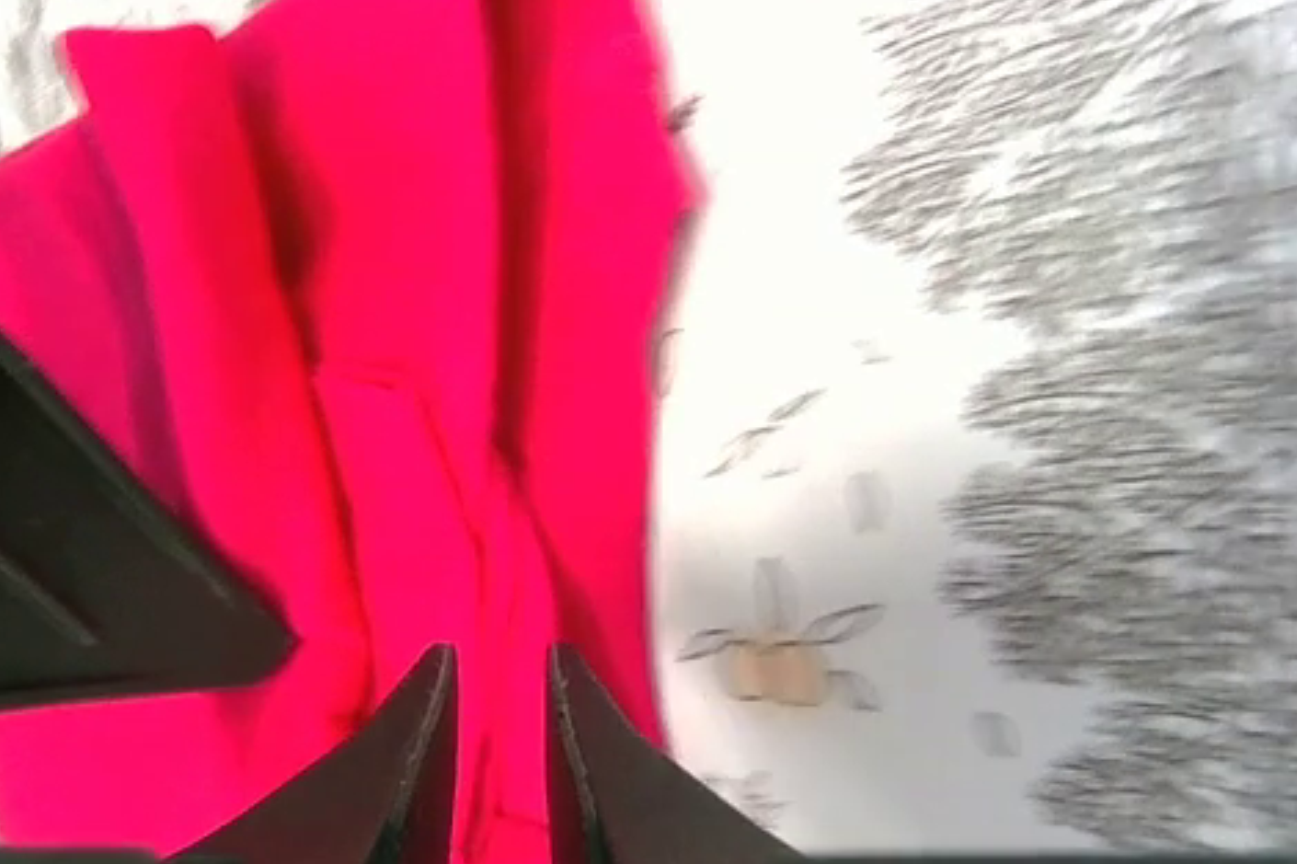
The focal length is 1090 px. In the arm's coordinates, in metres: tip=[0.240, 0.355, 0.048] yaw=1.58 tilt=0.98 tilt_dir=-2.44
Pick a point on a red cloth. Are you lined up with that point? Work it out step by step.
Red cloth: pixel (332, 255)
Where the gripper would land if lowered vertically: (635, 625)
Offset right in the picture ≈ -0.069 m
Offset up in the picture ≈ 0.060 m
Picture right, in the arm's axes = (cos(yaw), sin(yaw)) = (cos(1.58), sin(1.58)) = (-0.009, 1.000)
Picture up, in the arm's axes = (-sin(yaw), cos(yaw)) = (-1.000, -0.009)
Move = offset right * picture right + offset up * picture up = -0.069 * (-0.009, 1.000) + 0.060 * (-1.000, -0.009) = (-0.059, -0.070) m
Goal = tip + move = (0.240, 0.355) + (-0.059, -0.070) = (0.181, 0.285) m
Distance to move = sqrt((-0.059)^2 + (-0.070)^2) = 0.092 m
Lined up (within 0.02 m)? 0.092 >= 0.02, so no
